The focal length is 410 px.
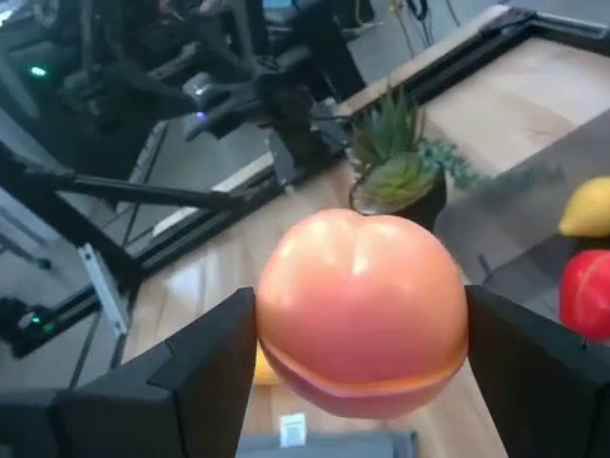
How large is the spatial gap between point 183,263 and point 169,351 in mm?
625

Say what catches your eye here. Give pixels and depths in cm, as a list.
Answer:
- peach (360,312): 8.4 cm

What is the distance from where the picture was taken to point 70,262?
11.887 ft

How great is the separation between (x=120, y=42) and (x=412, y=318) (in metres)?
0.393

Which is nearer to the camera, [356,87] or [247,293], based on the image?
[247,293]

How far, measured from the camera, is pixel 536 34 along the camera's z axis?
569 mm

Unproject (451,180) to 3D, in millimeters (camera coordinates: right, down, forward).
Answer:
(152, -51, 421)

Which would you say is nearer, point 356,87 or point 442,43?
point 442,43

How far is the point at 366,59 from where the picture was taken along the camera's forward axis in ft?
10.609

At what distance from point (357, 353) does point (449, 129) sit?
19.90 inches

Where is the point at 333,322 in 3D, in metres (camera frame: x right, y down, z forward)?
(0.006, 0.019, 0.085)

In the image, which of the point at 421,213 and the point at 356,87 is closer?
the point at 421,213

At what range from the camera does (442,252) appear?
0.096 meters

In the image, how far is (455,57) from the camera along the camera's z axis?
62.2cm

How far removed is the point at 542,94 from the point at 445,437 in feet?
1.332

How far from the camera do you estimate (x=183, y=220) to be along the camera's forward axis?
29.33 inches

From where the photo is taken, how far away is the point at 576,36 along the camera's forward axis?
49.8cm

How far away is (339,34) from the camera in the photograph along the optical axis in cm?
93.7
